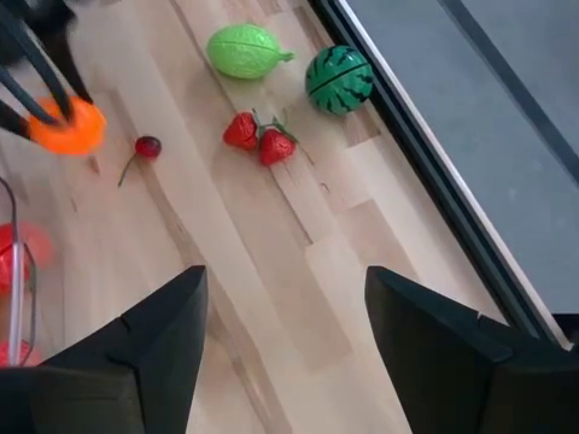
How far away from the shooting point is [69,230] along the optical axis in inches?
12.79

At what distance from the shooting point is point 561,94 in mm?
1676

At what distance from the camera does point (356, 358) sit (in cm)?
33.7

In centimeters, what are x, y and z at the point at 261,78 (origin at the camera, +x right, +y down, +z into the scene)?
(-2.9, -14.1, 39.9)

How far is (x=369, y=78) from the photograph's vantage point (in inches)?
14.11

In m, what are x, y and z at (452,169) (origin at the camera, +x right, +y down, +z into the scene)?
(0.161, -0.047, 0.403)

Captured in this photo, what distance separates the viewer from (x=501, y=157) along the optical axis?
60.33 inches

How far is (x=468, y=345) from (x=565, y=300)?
1636 millimetres

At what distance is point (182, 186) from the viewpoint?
0.35m

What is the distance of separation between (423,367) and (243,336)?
26.3cm

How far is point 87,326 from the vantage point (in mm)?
307

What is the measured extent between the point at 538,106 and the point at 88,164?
1.79 meters

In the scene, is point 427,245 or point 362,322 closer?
point 362,322

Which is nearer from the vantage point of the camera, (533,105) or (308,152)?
(308,152)

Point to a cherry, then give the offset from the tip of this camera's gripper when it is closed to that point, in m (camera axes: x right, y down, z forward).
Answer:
(147,147), offset (-0.128, -0.080, 0.229)

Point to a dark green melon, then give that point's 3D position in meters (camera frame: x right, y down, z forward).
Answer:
[340,78], at (0.044, -0.121, 0.348)

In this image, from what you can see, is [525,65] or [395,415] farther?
[525,65]

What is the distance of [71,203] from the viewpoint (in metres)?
0.33

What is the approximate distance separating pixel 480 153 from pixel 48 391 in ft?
5.49
